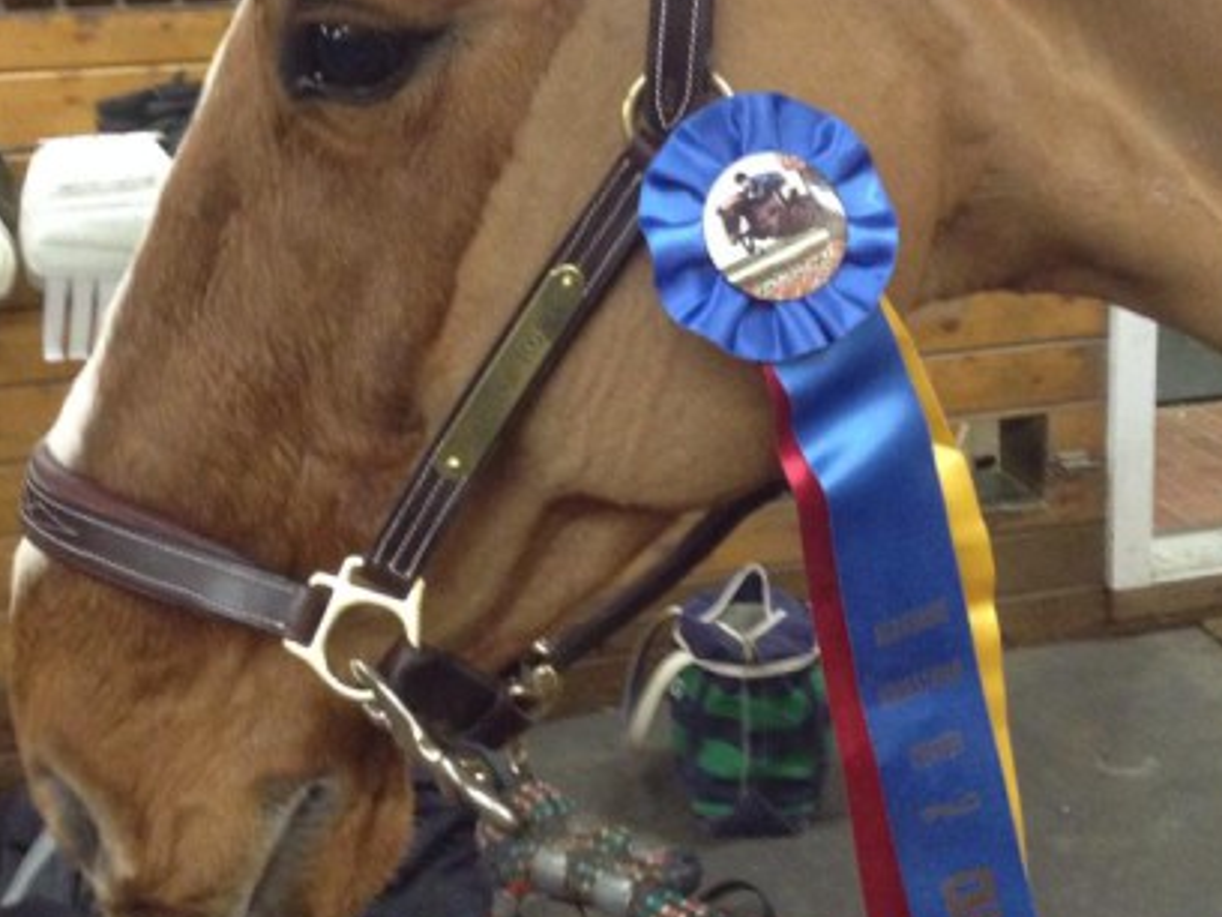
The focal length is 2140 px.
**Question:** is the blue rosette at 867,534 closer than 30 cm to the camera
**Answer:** no

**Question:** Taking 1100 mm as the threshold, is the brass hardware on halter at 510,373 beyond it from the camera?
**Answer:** no

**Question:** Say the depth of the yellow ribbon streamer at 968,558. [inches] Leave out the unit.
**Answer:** 32.8

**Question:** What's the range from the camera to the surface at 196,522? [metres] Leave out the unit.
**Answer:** 0.807

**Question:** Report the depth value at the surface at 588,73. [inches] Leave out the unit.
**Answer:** 29.7

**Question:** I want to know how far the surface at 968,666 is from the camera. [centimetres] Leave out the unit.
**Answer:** 82.6

